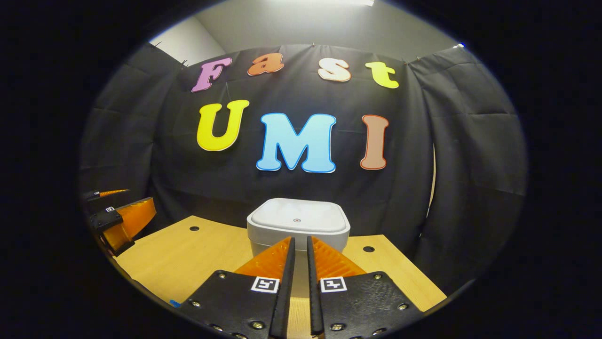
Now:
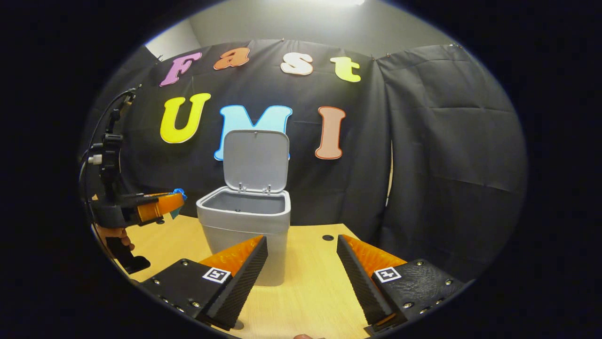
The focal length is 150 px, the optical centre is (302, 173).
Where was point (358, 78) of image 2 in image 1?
[396, 84]
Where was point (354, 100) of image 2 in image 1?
[396, 107]
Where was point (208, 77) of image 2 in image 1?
[242, 84]
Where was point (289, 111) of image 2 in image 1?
[333, 120]
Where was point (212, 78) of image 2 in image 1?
[248, 84]
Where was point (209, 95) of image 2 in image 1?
[247, 102]
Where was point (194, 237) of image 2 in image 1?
[231, 246]
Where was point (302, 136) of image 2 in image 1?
[346, 146]
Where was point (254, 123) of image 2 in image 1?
[297, 132]
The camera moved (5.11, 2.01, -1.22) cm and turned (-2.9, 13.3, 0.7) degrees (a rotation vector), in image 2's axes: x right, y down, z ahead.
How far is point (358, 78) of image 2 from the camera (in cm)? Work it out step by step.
Same point in image 1: (396, 84)
Lens distortion: too large to triangulate
Estimated depth ≈ 69.3 cm
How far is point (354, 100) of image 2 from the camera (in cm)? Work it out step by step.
Same point in image 1: (396, 107)
Lens distortion: too large to triangulate
Estimated depth ≈ 71.8 cm
